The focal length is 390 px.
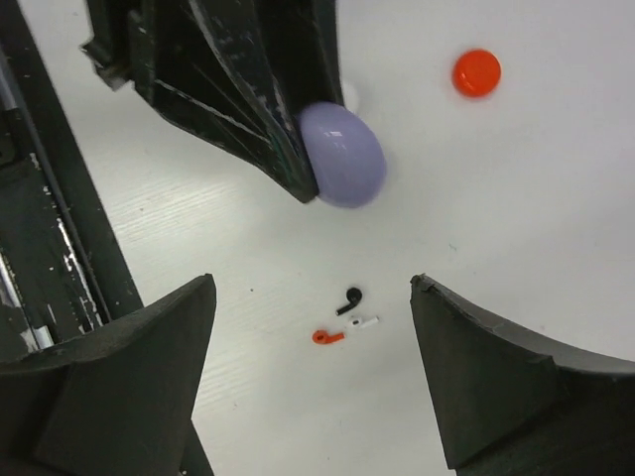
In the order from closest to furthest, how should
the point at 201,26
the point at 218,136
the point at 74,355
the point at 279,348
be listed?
the point at 74,355 → the point at 201,26 → the point at 218,136 → the point at 279,348

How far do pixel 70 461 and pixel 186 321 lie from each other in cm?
5.0

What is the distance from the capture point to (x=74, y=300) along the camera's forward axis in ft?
1.201

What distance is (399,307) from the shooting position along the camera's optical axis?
388 millimetres

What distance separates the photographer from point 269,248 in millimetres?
383

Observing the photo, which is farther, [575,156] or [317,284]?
[575,156]

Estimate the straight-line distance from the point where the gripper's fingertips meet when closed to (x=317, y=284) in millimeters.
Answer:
236

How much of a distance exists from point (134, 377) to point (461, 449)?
8.2cm

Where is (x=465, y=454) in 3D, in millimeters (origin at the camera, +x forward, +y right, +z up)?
(96, 37, -54)

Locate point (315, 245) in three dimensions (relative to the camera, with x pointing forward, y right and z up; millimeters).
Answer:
(386, -2, -6)

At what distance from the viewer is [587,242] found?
0.406 meters

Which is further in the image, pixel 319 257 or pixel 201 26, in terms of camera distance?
pixel 319 257

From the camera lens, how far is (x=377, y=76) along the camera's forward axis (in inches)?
15.73

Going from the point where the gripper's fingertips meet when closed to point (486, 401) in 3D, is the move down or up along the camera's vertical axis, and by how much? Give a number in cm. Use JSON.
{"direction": "down", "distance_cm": 1.9}

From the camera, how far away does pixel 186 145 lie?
1.256 ft

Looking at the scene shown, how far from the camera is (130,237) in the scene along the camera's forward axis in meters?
0.375

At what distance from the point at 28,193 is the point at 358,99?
13.22 inches

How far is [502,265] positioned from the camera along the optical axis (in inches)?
15.68

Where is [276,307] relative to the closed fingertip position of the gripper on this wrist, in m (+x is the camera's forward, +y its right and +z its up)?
(0.231, -0.038, -0.050)

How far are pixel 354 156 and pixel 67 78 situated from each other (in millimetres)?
368

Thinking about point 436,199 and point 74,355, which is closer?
point 74,355

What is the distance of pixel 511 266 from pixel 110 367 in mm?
405

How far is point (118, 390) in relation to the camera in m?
0.076

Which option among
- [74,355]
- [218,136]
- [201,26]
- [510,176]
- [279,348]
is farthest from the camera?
[510,176]

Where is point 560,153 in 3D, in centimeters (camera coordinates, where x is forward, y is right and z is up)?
(40.9, 25.9, 9.2)

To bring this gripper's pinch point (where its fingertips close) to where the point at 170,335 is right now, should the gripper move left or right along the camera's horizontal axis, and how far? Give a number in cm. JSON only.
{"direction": "left", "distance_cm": 3.7}

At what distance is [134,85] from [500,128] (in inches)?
14.63
